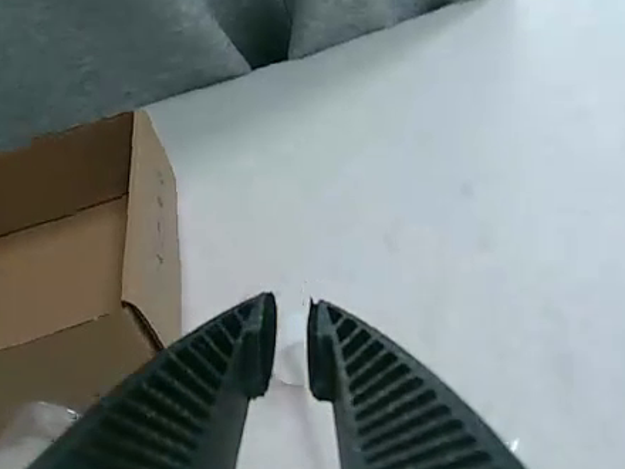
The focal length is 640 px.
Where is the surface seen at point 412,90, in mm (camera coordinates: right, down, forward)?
(68, -99, 434)

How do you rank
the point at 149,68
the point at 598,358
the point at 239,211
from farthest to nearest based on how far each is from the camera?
the point at 149,68 > the point at 239,211 > the point at 598,358

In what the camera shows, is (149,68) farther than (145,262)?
Yes

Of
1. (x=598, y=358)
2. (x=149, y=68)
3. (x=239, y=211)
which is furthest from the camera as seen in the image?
(x=149, y=68)

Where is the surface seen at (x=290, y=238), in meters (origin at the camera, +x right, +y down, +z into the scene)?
(-0.012, 0.002, 0.345)

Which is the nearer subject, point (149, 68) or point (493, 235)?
point (493, 235)

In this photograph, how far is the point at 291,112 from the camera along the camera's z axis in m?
0.46

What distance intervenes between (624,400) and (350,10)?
39.1cm

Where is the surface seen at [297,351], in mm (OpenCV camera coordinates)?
(-7, 52, 283)

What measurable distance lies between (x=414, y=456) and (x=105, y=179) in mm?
395

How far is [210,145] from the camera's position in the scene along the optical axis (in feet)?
1.48

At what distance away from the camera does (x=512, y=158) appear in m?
0.35

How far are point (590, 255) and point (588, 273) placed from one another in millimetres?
12

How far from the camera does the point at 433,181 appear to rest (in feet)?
1.16

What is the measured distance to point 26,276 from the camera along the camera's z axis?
41.2 centimetres

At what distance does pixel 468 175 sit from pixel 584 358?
0.422 ft

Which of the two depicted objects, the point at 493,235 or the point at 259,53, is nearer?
the point at 493,235

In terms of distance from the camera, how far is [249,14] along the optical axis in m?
0.53

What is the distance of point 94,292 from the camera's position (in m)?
0.38

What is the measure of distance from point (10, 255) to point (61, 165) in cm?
7.0

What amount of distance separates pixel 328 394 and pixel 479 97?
32.4 centimetres

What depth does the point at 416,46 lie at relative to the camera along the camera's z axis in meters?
0.48

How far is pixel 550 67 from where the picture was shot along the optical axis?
1.349ft
